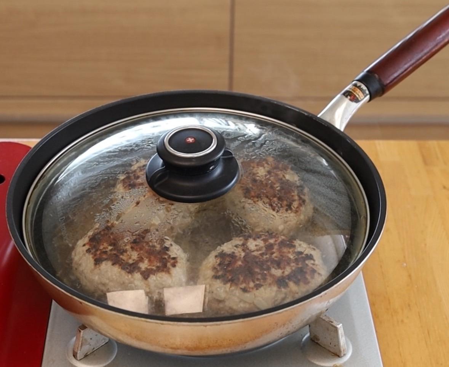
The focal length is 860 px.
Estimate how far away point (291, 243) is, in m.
0.607
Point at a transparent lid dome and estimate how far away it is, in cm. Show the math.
Location: (212, 221)
Edge pixels: (26, 216), (366, 213)
Apparent span = √((366 − 26)² + (216 − 213)²) = 340 px
Actual span ≈ 24.3 cm
Depth = focal length × actual span ÷ apparent span = 860 × 24.3 ÷ 340 = 61.5 cm
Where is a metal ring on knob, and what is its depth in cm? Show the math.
Location: (190, 154)
Edge pixels: (163, 143), (216, 140)
Apparent span = √((216 − 163)² + (143 − 140)²) = 53 px
Actual span ≈ 3.7 cm
Depth = focal length × actual span ÷ apparent span = 860 × 3.7 ÷ 53 = 60.0 cm
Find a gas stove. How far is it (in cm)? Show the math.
Location: (265, 355)
Edge pixels: (44, 352), (376, 339)
Apparent span = √((376 − 44)² + (352 − 339)²) = 332 px
Actual span ≈ 24.3 cm
Depth = focal length × actual span ÷ apparent span = 860 × 24.3 ÷ 332 = 62.9 cm
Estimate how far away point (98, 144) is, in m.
0.689
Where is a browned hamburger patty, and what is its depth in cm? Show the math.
Location: (260, 273)
Edge pixels: (198, 283), (321, 261)
Apparent span = √((321 − 198)² + (283 − 261)²) = 125 px
Actual span ≈ 8.5 cm
Depth = focal length × actual span ÷ apparent span = 860 × 8.5 ÷ 125 = 58.5 cm
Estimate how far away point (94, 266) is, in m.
0.590
